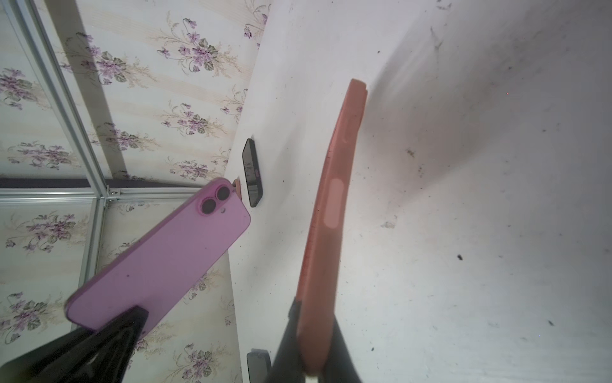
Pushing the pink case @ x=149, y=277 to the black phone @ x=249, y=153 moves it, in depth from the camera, farther
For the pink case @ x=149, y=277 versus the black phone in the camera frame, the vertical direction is down.
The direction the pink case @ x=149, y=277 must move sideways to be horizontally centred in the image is right.
